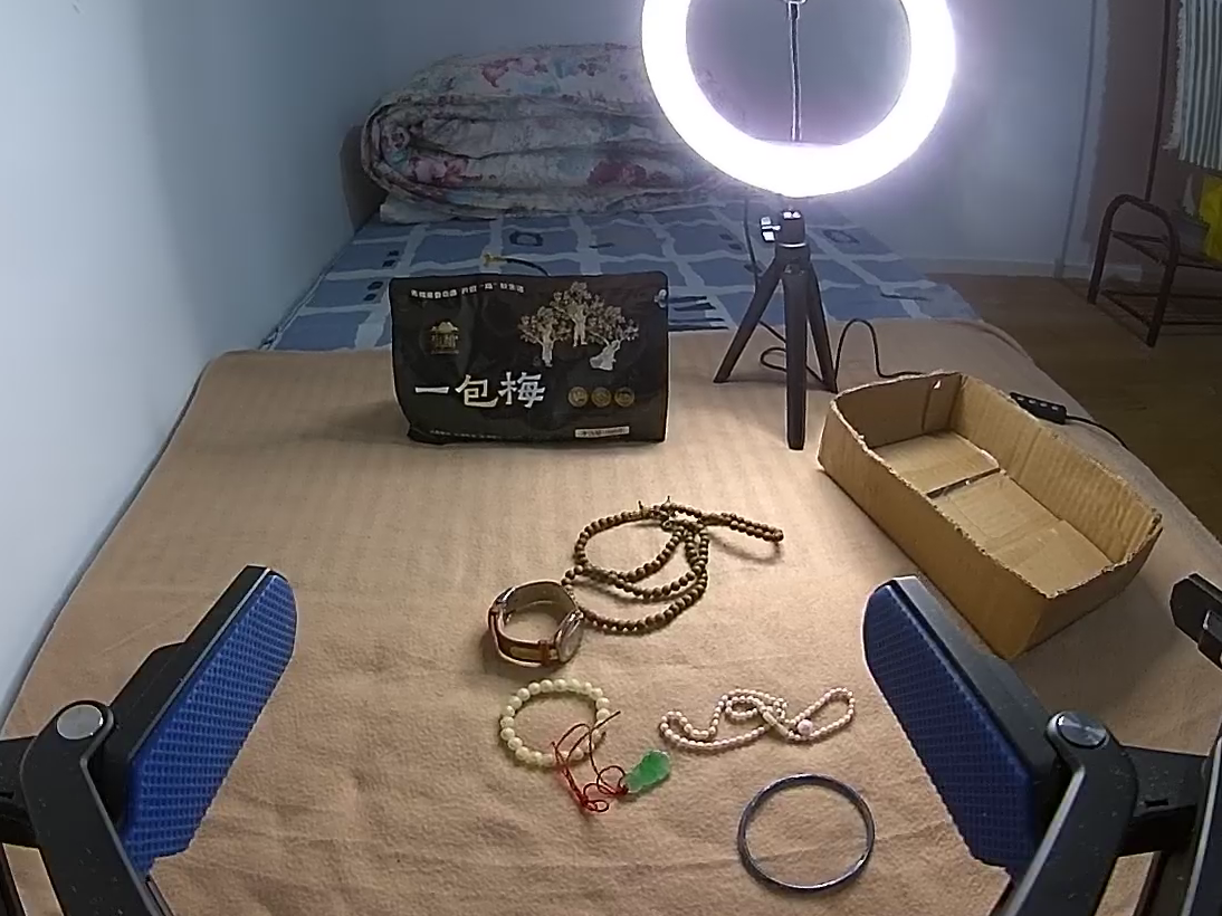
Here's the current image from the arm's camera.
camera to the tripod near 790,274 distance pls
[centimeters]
Approximately 57.3 centimeters.
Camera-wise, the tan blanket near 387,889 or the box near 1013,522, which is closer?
Closer: the tan blanket
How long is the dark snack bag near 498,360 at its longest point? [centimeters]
23.1 centimeters end to end.
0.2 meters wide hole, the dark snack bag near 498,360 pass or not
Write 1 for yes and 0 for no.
1
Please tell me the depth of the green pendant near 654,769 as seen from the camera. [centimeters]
31.7 centimeters.
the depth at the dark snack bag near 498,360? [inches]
The dark snack bag near 498,360 sits about 22.5 inches away.
